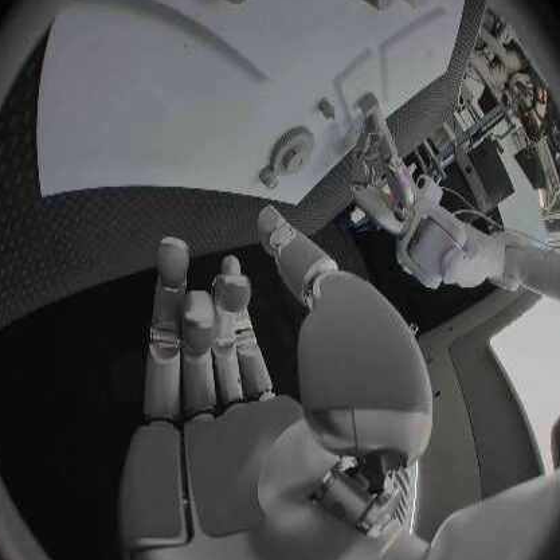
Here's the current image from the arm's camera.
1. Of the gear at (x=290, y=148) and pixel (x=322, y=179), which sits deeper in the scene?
Pixel (x=322, y=179)
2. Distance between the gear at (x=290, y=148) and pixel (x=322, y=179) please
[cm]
18.2 centimeters
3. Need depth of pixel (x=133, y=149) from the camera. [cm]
9.3 centimeters
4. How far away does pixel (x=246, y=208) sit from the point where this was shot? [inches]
10.7 inches
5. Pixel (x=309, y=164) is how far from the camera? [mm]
264 millimeters
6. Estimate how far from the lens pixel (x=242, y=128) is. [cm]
14.3 centimeters
